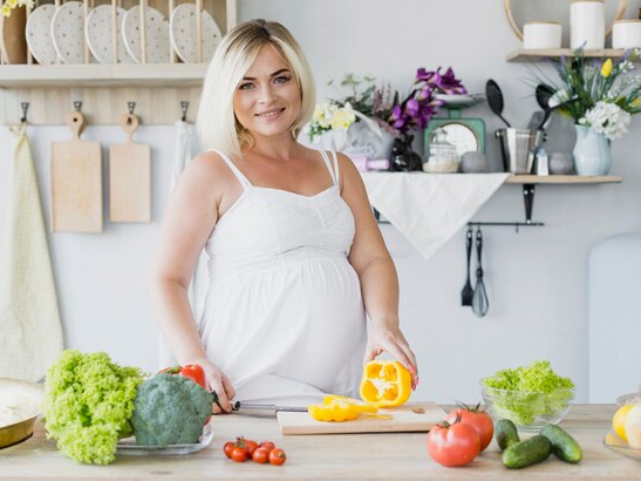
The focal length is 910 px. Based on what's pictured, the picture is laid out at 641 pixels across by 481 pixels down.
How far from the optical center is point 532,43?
125 inches

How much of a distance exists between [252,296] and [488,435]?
0.72 m

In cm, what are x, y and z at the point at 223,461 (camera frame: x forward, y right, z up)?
(137, -15, -33)

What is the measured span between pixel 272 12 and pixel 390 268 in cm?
153

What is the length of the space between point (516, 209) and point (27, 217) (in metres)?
1.79

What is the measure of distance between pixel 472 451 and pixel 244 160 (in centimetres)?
93

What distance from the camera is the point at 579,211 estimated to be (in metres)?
3.40

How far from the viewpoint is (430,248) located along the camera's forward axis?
10.4ft

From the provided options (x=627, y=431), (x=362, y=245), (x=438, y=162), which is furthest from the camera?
(x=438, y=162)

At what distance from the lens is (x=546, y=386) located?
1570 mm

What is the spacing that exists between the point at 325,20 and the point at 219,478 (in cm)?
232

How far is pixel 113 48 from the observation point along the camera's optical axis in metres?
3.10

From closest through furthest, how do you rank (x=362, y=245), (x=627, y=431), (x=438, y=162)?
(x=627, y=431), (x=362, y=245), (x=438, y=162)

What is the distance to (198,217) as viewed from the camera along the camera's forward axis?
1.92 meters

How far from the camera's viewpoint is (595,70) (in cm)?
323

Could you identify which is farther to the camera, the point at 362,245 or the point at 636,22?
the point at 636,22

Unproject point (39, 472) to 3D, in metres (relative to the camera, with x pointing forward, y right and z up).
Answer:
(1.31, -0.40, -0.33)

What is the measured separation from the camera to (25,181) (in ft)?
10.7

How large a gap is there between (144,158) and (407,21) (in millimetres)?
1075

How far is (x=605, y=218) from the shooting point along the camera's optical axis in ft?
11.2

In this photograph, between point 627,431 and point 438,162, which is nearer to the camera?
point 627,431

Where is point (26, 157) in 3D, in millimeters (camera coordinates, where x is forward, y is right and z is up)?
(3275, -1058, 297)

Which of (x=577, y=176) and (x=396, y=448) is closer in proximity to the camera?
(x=396, y=448)
